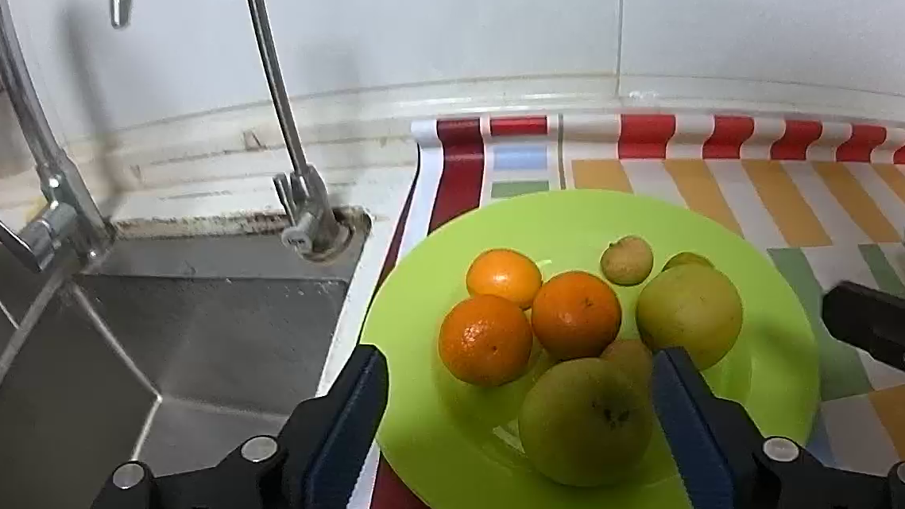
<question>how wide the orange seen at (x=483, y=342) is?
A) 40 millimetres
B) 26 millimetres</question>
<answer>A)</answer>
<question>distance camera the lime-green plate
A) 83 millimetres
B) 186 millimetres
C) 124 millimetres</question>
<answer>B)</answer>
<question>Which of the orange seen at (x=483, y=342) and the big green fruit seen at (x=585, y=421) is at the front, depth-wise?
A) the orange
B) the big green fruit</question>
<answer>B)</answer>
